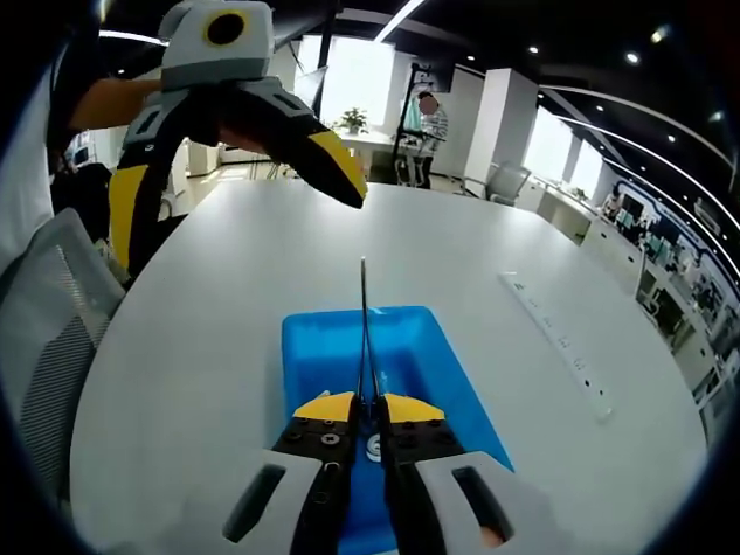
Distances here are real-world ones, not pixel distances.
[request] How much distance lies between the point at (x=262, y=165) and the point at (x=559, y=203), point to point?
[reply] Approximately 4.51 m
[request] How much farther away does the point at (x=559, y=203) sit than the point at (x=239, y=375)?
[reply] Approximately 2.08 m
[request] How far is the point at (x=239, y=375) located from the point at (x=253, y=187)?
[reply] Approximately 0.53 m
[request] In this image, is the point at (x=253, y=187) over 1 m away from the camera? Return a boolean.
[reply] False
[request] distance the point at (x=460, y=138) and the point at (x=534, y=189)
[reply] Approximately 2.10 m
